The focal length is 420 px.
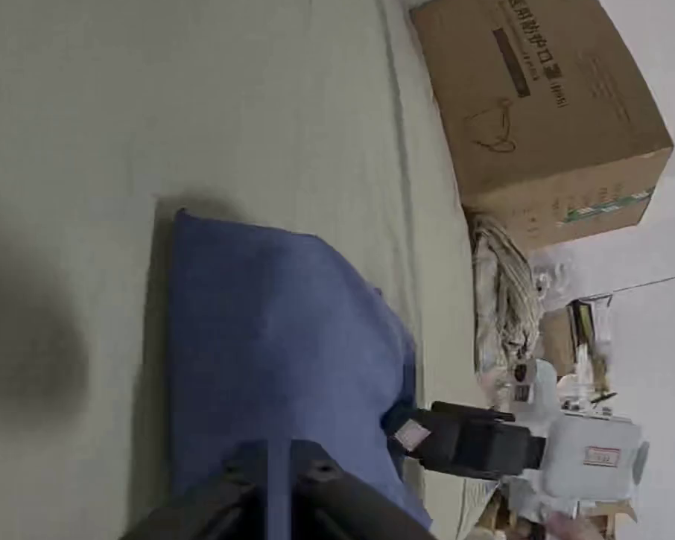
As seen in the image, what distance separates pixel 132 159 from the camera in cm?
15.4

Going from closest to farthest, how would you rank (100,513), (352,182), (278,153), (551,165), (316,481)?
(316,481) < (100,513) < (278,153) < (352,182) < (551,165)

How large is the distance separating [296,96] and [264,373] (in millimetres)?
218

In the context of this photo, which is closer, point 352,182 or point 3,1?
point 3,1

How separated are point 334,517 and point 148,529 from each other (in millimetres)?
37

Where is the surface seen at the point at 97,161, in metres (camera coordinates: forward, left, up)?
(0.138, 0.089, 0.042)

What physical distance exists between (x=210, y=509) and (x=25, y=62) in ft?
0.52

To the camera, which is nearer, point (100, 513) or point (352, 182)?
point (100, 513)

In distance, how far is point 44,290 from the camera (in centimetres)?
11.1

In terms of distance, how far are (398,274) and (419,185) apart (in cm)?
19.3

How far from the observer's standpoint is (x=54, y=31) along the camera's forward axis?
4.92 inches

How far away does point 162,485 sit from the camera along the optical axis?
133 millimetres

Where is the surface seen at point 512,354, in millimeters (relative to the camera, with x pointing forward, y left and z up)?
(851, -376, -176)

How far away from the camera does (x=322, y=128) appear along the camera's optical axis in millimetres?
322

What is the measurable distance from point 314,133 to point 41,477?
277 mm

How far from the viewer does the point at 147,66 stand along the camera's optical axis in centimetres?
16.9

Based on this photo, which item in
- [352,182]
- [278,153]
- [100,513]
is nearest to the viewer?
[100,513]

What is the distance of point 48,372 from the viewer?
10.6cm

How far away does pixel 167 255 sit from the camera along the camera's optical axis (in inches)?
6.36

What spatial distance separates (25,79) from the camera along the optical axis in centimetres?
11.3

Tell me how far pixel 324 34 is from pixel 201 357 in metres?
0.36

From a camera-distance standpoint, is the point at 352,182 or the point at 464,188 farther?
the point at 464,188

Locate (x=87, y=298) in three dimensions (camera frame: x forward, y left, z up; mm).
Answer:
(125, 83, -10)
